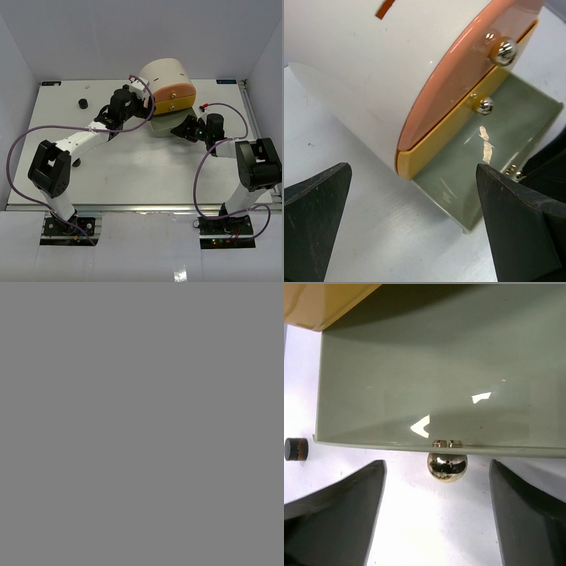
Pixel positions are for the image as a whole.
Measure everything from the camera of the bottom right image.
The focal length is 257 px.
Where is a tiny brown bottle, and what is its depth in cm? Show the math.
Location: (297, 449)
Edge pixels: (284, 449), (308, 449)
Apparent size = 308 - 284 = 24 px
True size ≈ 4.5 cm
Distance from the camera = focal length × true size / apparent size = 257 × 4.5 / 24 = 48.2 cm
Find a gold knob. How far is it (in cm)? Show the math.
Location: (448, 464)
Edge pixels: (427, 467), (466, 469)
Apparent size = √((466 - 427)² + (469 - 467)²) = 39 px
True size ≈ 2.2 cm
Distance from the camera = focal length × true size / apparent size = 257 × 2.2 / 39 = 14.5 cm
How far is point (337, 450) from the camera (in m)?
0.40
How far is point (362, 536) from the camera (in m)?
0.11
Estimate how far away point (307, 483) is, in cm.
50.1
